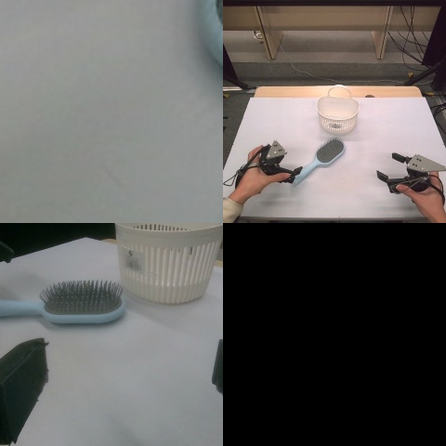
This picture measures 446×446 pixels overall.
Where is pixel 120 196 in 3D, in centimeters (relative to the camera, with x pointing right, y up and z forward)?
(0.3, -2.9, 16.4)

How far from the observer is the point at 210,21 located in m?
0.184

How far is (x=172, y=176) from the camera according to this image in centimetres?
16.6

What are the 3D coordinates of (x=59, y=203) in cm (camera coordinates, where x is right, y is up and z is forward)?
(-1.7, -3.1, 16.4)

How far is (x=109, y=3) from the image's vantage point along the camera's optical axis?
21.8 centimetres

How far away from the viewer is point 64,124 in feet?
0.598

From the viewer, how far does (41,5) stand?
8.63 inches

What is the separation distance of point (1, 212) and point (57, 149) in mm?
30

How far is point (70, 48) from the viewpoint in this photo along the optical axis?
204 millimetres

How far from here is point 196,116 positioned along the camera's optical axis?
0.181m

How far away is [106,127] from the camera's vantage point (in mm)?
180

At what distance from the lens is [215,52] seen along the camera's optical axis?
0.594ft

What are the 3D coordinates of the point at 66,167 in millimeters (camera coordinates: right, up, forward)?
(-16, -20, 172)
